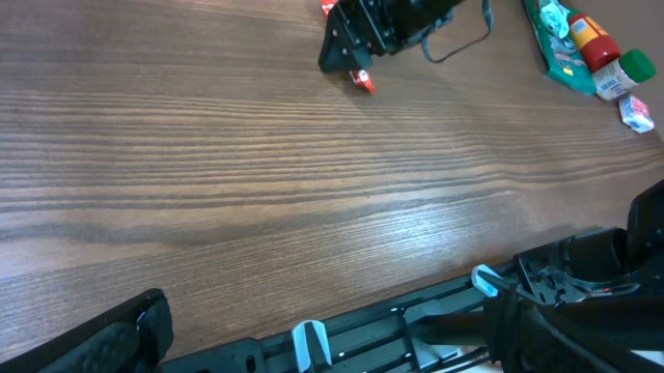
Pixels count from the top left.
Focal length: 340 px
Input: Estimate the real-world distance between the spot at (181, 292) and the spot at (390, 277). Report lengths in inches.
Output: Approximately 7.6 in
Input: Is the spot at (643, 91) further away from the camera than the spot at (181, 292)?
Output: Yes
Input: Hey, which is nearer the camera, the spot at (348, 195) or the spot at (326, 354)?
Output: The spot at (326, 354)
